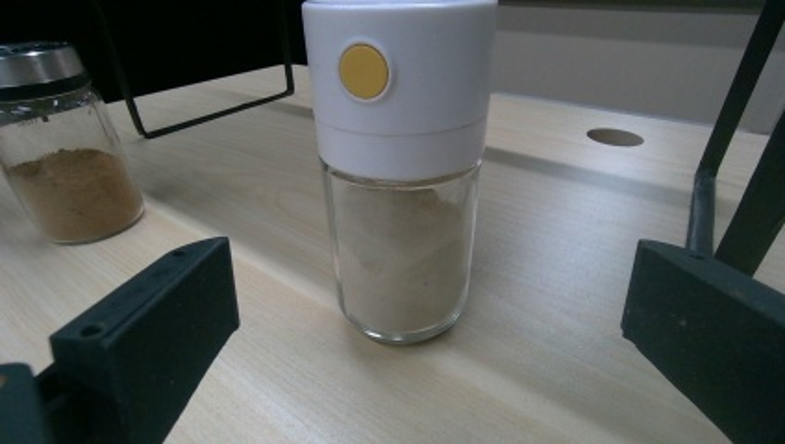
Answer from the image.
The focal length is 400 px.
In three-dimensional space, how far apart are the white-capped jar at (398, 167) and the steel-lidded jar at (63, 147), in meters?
Approximately 0.220 m.
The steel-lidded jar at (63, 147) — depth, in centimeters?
Depth: 23.4 cm.
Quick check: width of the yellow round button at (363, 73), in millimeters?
15 mm wide.
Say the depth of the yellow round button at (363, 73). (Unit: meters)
Close to 0.121 m.
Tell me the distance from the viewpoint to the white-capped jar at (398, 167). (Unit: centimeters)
Its depth is about 13.6 cm.
